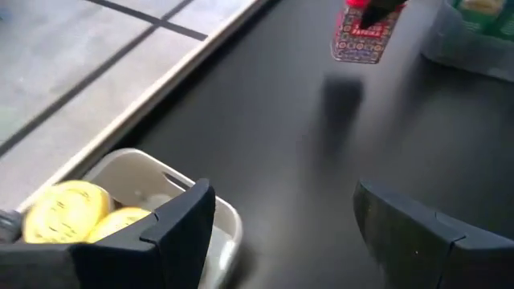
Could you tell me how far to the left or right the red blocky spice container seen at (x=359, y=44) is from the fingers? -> Right: 117 mm.
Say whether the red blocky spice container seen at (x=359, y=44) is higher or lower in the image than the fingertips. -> Higher.
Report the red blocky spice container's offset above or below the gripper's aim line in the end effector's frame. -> Up: 67 mm.
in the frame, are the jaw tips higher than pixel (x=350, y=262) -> Yes.
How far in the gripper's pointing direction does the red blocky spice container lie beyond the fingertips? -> Around 259 mm.
